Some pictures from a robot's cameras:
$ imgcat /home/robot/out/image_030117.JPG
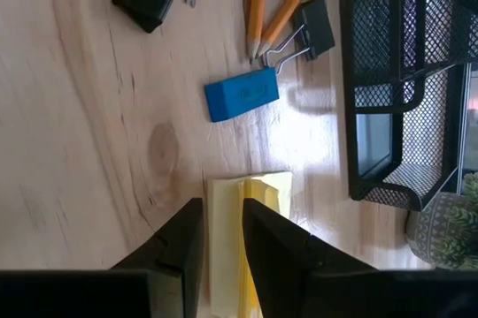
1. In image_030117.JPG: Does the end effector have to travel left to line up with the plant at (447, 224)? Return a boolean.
False
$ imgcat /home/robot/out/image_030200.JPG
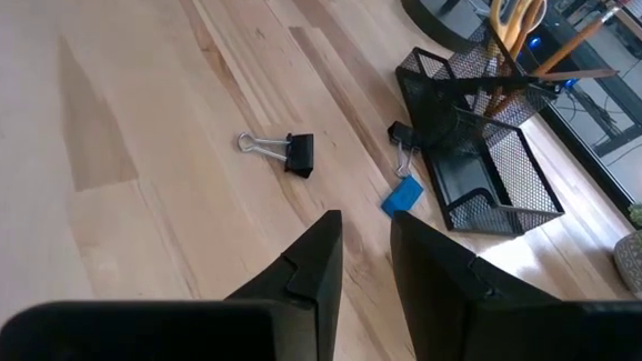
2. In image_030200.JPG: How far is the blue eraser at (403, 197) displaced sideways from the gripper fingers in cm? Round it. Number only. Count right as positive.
4
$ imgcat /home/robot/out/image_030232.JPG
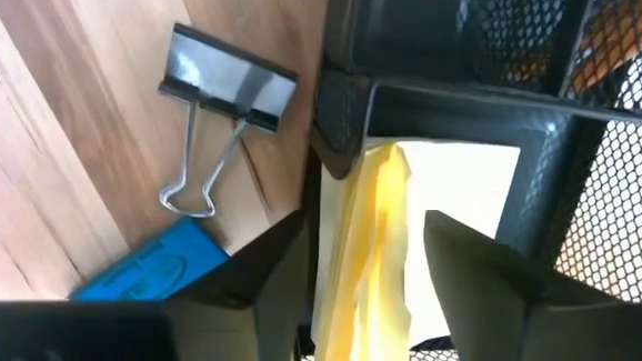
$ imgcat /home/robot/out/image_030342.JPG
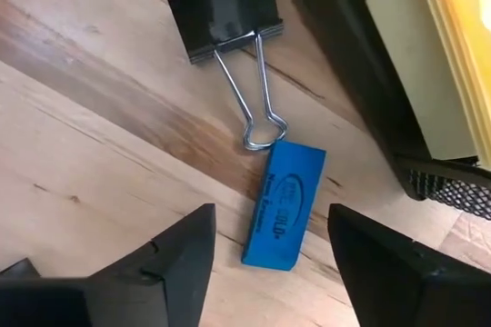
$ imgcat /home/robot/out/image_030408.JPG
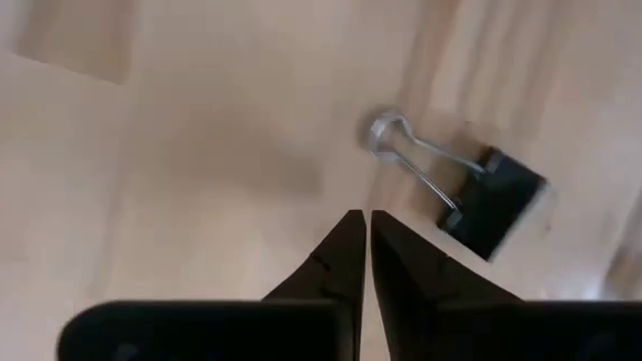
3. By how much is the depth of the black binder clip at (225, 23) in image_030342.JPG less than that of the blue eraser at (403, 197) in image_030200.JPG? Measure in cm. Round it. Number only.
21
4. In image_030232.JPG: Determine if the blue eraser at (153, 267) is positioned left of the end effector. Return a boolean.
True
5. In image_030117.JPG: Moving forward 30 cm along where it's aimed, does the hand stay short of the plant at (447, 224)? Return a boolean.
False
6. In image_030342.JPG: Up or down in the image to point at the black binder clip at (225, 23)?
up
